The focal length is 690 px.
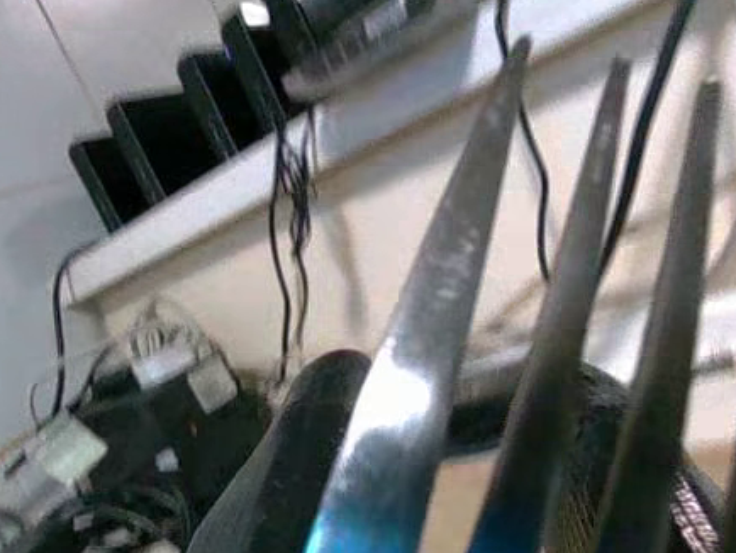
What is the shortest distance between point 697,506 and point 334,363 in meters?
0.045

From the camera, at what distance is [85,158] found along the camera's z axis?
72.4 centimetres

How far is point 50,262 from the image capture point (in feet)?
2.475

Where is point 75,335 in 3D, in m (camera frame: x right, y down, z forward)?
(-0.314, 0.064, 0.738)

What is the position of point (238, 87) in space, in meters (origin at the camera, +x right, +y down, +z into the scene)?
(-0.115, -0.168, 0.621)

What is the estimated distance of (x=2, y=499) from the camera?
24.84 inches

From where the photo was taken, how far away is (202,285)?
2.101 feet

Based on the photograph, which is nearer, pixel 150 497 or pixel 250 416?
pixel 150 497

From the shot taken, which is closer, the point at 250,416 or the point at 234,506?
the point at 234,506

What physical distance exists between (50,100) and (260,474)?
2.816 feet

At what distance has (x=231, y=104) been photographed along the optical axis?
2.022 feet

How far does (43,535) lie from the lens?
1.394 ft

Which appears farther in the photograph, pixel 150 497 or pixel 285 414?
pixel 150 497

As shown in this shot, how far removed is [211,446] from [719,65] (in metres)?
0.445

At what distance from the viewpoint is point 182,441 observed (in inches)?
21.29

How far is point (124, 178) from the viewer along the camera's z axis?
2.411 feet

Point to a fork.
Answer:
(652, 433)

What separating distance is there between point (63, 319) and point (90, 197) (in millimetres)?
134
